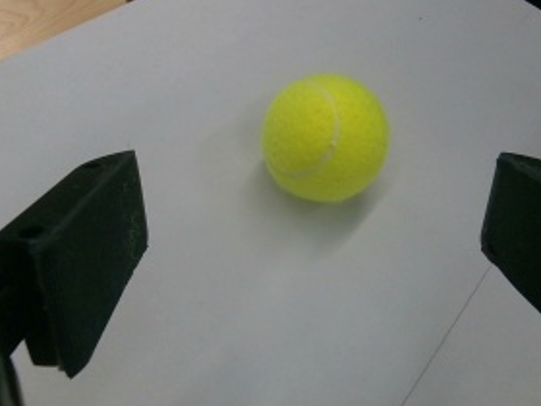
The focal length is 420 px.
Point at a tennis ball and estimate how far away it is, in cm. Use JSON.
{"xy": [325, 140], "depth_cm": 19.2}
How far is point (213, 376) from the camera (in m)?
0.186
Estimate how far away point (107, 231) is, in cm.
8.4
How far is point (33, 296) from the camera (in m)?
0.068
